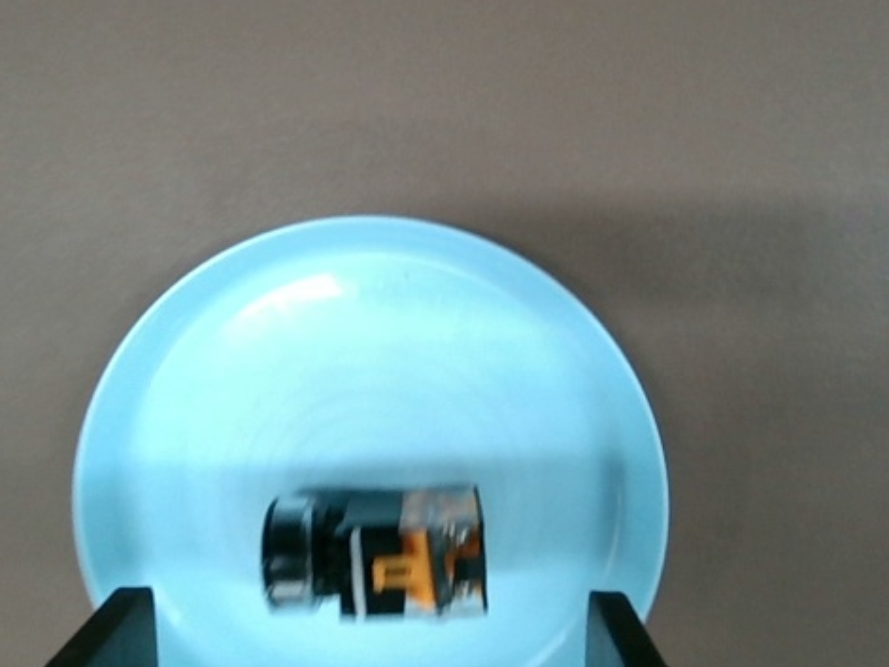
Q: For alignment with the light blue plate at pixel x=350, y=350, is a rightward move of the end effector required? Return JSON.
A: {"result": false}
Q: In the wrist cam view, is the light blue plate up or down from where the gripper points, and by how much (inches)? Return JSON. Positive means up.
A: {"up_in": 2}
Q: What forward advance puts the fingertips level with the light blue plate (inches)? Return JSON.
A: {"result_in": 3}
